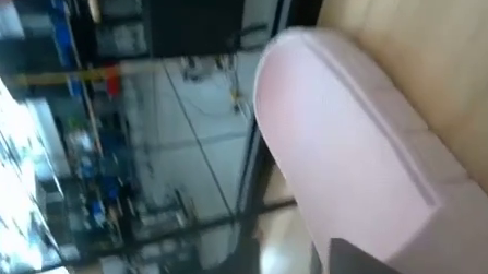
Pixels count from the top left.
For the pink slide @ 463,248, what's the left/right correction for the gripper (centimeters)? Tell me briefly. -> My estimate is 5.2 centimeters to the right.
